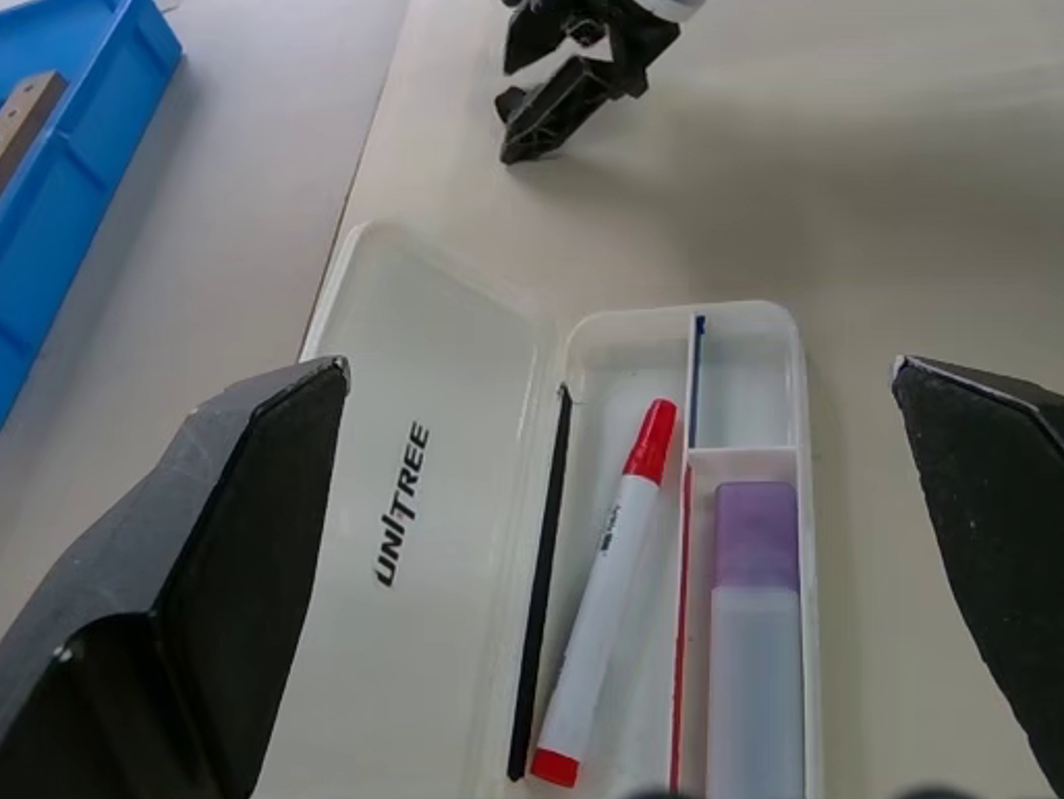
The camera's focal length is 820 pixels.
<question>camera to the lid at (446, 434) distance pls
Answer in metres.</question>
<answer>0.274 m.</answer>
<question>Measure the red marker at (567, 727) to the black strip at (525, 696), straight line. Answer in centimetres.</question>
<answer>The distance is about 1.7 cm.</answer>
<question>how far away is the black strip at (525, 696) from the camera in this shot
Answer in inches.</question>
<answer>Its depth is about 9.7 in.</answer>
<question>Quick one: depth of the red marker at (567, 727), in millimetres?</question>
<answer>About 236 mm from the camera.</answer>
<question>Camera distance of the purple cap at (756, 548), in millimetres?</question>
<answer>Maybe 244 mm.</answer>
